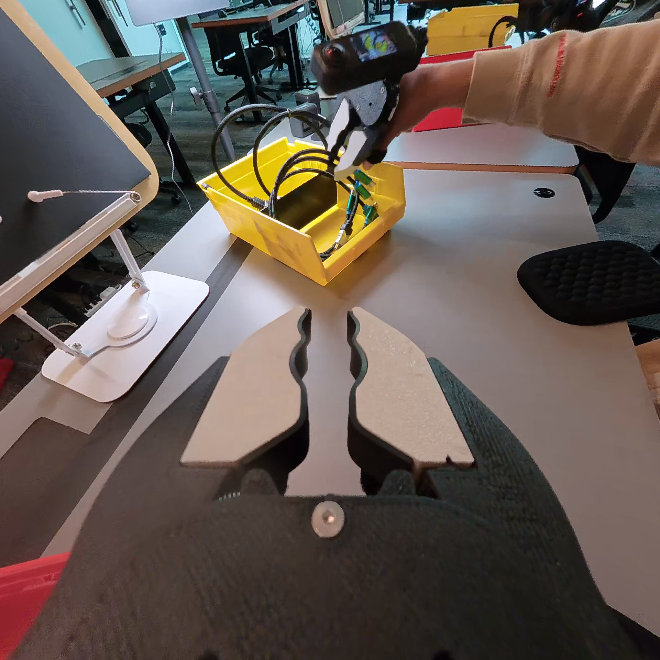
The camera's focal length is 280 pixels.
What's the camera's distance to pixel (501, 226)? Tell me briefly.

Judging by eye, pixel (501, 226) is 47.9cm from the camera.

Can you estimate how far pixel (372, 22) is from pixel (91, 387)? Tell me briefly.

The 3D distance between pixel (91, 387) and pixel (372, 22) comes to 510.7cm.

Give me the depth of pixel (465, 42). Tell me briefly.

The distance from the camera to pixel (465, 42) is 103.9cm.

